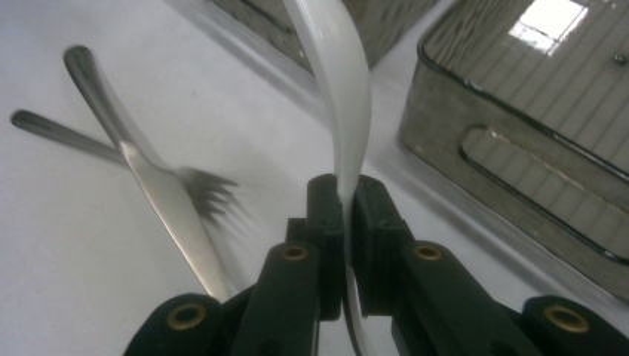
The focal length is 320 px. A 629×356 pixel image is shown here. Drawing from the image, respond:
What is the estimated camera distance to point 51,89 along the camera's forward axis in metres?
0.235

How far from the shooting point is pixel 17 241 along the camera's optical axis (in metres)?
0.199

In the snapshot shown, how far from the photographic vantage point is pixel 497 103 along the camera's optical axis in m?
0.115

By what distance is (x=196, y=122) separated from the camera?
214mm

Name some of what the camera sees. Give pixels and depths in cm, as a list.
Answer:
- white handle (337, 95): 8.1 cm

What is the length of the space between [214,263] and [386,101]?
0.464ft

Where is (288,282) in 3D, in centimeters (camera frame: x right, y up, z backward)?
(-0.5, -2.0, -6.1)

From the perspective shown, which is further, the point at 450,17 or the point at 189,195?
the point at 189,195

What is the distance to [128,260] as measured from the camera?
0.618ft

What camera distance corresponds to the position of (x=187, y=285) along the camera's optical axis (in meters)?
0.181

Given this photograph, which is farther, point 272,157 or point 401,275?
point 272,157

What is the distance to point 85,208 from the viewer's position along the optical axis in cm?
20.2

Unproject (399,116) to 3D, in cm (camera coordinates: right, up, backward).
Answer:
(5.3, 3.9, -20.2)

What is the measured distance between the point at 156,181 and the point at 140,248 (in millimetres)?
41

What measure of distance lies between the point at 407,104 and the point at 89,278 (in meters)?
0.203

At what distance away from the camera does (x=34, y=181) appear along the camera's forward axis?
21.1cm

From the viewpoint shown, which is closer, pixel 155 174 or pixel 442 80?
pixel 442 80

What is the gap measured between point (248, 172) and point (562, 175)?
0.155 meters
